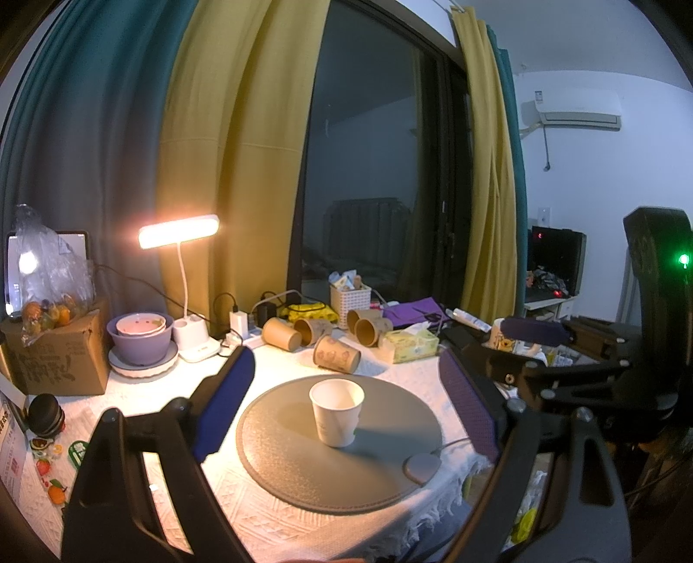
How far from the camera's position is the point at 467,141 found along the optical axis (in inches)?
46.08

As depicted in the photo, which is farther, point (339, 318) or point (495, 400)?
point (339, 318)

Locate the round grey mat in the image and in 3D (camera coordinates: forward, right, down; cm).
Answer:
[303, 459], at (29.3, -5.4, 23.7)

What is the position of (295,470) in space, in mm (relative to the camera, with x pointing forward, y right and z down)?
(271, -63, 241)

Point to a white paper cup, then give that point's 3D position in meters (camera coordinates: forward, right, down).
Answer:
(337,412), at (0.297, -0.009, 0.160)

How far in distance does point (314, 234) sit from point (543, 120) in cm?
231.4

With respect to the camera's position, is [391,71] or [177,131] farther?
[391,71]

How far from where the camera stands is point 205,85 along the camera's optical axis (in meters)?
0.404

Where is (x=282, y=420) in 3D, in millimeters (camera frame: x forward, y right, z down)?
(370, -98, 219)

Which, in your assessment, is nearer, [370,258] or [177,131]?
[177,131]

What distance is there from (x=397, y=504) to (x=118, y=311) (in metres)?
0.686

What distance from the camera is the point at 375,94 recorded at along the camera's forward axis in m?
0.983

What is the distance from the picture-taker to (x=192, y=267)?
1.750 feet

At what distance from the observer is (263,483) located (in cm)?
24.3

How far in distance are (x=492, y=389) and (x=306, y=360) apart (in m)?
0.544

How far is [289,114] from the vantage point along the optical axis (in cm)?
55.4

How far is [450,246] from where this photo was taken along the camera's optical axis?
123.6 cm

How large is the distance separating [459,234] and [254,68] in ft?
3.726

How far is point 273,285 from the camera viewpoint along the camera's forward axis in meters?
0.705
